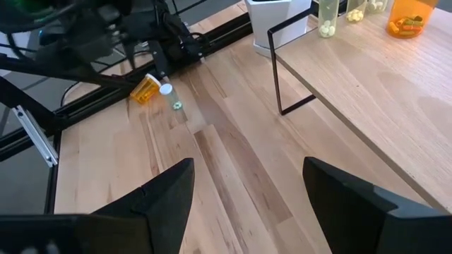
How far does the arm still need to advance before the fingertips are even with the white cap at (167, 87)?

381 millimeters.

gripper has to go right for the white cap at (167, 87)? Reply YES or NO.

NO.

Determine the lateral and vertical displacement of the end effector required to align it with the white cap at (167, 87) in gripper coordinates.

145 millimeters to the left, 36 millimeters down.

